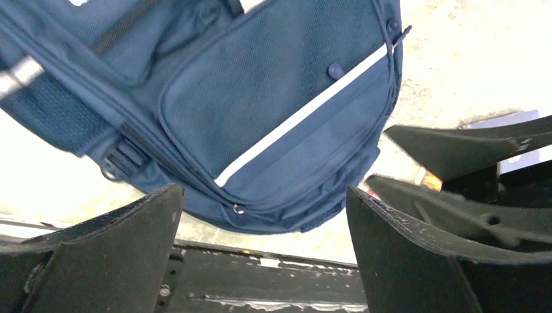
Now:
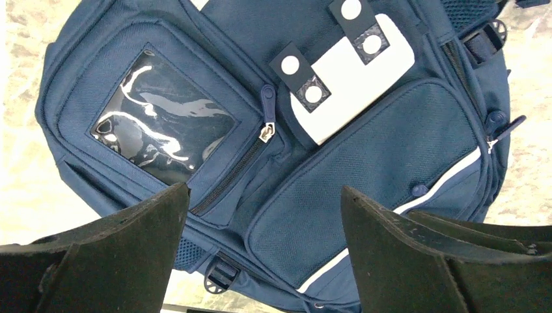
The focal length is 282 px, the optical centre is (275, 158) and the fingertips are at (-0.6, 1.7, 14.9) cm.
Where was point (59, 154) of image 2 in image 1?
out of view
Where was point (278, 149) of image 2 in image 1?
[202, 3]
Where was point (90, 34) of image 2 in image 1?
out of view
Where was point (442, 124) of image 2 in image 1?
[357, 11]
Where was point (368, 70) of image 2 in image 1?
out of view
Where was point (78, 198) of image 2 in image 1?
out of view
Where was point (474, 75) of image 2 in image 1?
out of view
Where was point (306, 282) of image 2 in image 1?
[226, 172]
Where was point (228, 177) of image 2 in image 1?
[135, 11]
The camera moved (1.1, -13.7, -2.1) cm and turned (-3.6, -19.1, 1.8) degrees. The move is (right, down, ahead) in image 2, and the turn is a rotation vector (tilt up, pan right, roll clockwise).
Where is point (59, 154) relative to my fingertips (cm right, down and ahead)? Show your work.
In image 1: out of view, so can't triangulate
Depth by eye ≈ 24.0 cm
Right of the camera ≈ -18.6 cm
Down from the camera ≈ -0.3 cm
Offset = (right, down, depth) − fingertips = (-18.6, -0.3, 24.0) − (-0.6, 1.7, 14.9) = (-18.0, -2.0, 9.1) cm
Would the fingertips close on that exact spot? no
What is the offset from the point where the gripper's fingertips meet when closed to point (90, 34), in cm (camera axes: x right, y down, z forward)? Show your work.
In image 1: out of view, so can't triangulate
Depth by eye ≈ 20.2 cm
Right of the camera ≈ -13.4 cm
Down from the camera ≈ -9.0 cm
Offset = (right, down, depth) − fingertips = (-13.4, -9.0, 20.2) − (-0.6, 1.7, 14.9) = (-12.8, -10.7, 5.3) cm
Would the fingertips close on that exact spot? no
